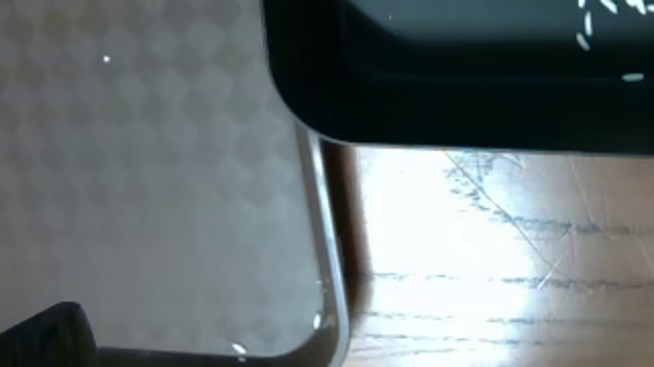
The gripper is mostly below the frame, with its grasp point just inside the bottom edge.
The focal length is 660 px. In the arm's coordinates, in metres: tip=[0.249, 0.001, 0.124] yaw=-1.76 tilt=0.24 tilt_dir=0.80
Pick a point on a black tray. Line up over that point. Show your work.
Black tray: at (424, 56)
Going straight down, the gripper lands at: (485, 120)
Offset right in the picture ≈ -0.023 m
Offset up in the picture ≈ 0.015 m
Picture right, in the arm's axes = (cos(yaw), sin(yaw)) = (cos(-1.76), sin(-1.76)) = (-0.188, -0.982)
Picture up, in the arm's axes = (-sin(yaw), cos(yaw)) = (0.982, -0.188)
Move = offset right · picture right + offset up · picture up = -0.023 · (-0.188, -0.982) + 0.015 · (0.982, -0.188) = (0.019, 0.020) m
New position = tip + move = (0.249, 0.001) + (0.019, 0.020) = (0.268, 0.021) m
Distance to move = √(0.019² + 0.020²) = 0.028 m
Already lined up (within 0.02 m)? 0.028 ≥ 0.02, so no
